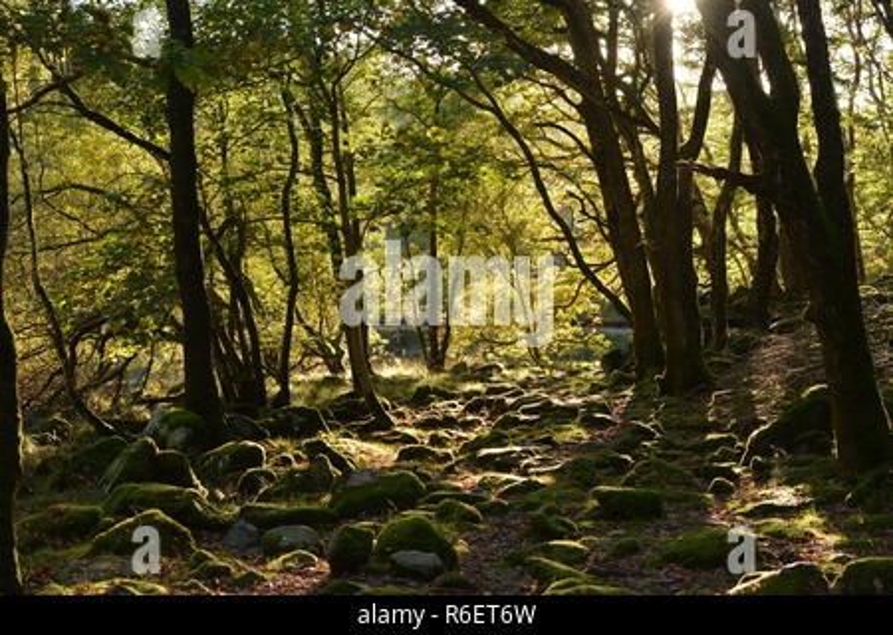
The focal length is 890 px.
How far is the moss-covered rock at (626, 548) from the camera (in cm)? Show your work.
Opposite edges: (608, 551), (640, 544)
Physical size ≈ 30.9 cm
Size in pixels = √((640 − 608)² + (551 − 544)²) = 33 px
Depth = focal length × physical size / size in pixels = 890 × 30.9 / 33 = 833.4 cm
